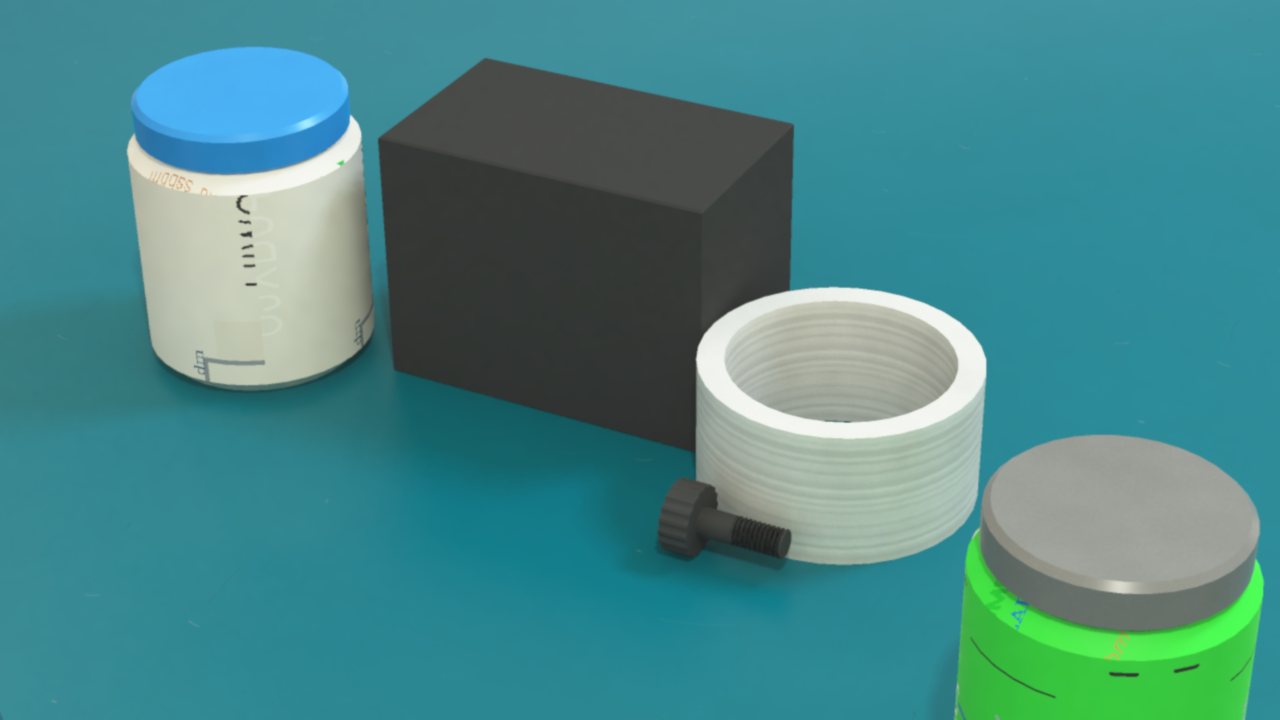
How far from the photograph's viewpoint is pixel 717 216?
32.90 inches

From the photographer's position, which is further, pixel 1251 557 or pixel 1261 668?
pixel 1261 668

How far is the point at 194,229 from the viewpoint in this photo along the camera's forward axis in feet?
2.860

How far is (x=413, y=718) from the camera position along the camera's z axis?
0.754 meters

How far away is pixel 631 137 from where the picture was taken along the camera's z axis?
869 mm

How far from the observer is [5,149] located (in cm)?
107.4

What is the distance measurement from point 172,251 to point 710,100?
30.6 centimetres

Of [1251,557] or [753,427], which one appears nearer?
[1251,557]

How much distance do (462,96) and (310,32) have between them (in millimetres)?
295

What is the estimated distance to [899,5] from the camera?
119.3 cm

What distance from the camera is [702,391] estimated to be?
825 millimetres

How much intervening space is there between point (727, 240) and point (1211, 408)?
0.185 meters

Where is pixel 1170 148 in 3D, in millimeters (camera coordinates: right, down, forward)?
(220, -88, 1065)

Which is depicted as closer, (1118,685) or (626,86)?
(1118,685)

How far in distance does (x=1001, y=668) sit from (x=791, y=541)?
0.177 metres

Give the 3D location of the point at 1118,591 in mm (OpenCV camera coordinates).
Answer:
(115, 56, 619)

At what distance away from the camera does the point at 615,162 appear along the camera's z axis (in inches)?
33.58

